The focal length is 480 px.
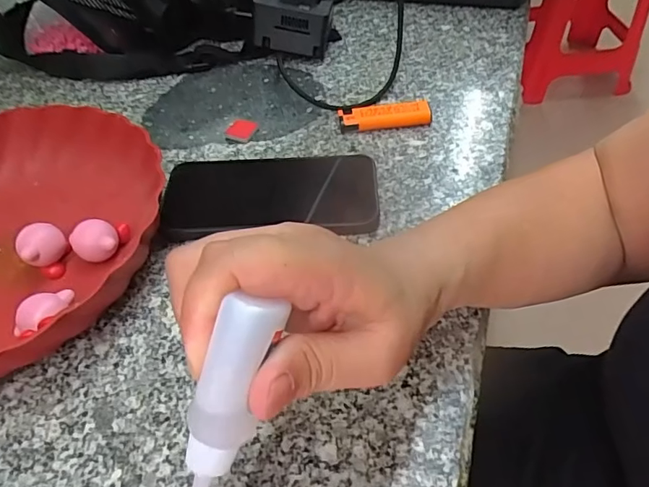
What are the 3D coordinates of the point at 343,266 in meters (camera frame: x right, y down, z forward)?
(0.007, 0.008, 0.166)

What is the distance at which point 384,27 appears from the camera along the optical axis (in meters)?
0.552

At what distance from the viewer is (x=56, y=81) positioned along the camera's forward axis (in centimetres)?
51.9

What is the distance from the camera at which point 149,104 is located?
47.9 cm

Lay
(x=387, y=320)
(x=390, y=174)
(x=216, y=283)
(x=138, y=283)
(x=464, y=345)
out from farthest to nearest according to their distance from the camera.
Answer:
(x=390, y=174) → (x=138, y=283) → (x=464, y=345) → (x=387, y=320) → (x=216, y=283)

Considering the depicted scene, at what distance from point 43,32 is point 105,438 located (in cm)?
49.6

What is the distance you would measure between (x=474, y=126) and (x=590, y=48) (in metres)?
1.663

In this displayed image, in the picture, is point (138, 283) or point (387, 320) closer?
point (387, 320)

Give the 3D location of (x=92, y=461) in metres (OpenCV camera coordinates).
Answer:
(-0.122, 0.115, 0.252)

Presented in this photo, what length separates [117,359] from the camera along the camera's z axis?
29.1 centimetres

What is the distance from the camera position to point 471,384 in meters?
0.266

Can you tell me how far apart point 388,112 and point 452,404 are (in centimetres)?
25.9

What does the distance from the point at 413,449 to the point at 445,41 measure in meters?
0.434

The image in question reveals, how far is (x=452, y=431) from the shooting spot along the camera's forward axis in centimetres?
24.9

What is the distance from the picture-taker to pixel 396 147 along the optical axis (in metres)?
0.407

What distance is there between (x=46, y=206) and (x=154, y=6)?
239 millimetres

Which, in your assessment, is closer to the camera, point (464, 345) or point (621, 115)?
point (464, 345)

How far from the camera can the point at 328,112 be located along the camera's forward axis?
17.51 inches

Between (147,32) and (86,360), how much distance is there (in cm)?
39.7

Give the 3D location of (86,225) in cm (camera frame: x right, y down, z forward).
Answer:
(-16.3, -1.2, 32.9)

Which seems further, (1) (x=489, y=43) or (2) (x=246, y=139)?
(1) (x=489, y=43)

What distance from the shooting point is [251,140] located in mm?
425

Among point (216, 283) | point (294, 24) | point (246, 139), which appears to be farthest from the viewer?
point (294, 24)
